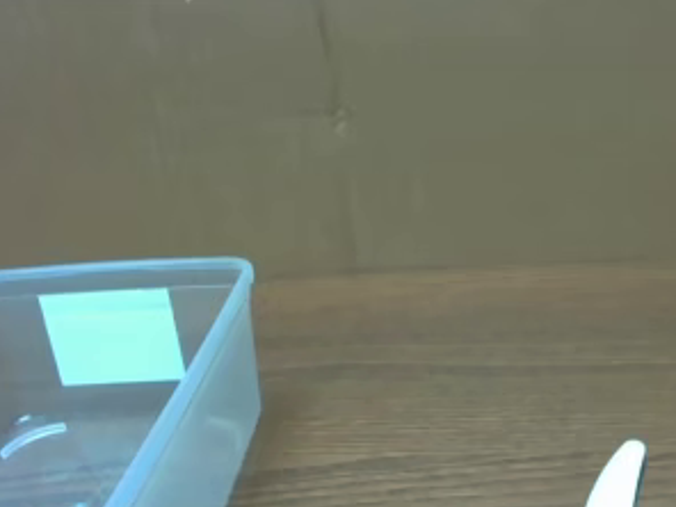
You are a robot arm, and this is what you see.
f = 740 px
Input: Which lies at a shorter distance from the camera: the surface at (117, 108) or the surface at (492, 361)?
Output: the surface at (492, 361)
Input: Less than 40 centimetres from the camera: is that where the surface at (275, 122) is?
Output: no
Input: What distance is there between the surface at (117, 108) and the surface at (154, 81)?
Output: 4.1 centimetres
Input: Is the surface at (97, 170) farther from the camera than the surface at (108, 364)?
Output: yes
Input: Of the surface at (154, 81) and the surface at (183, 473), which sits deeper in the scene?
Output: the surface at (154, 81)
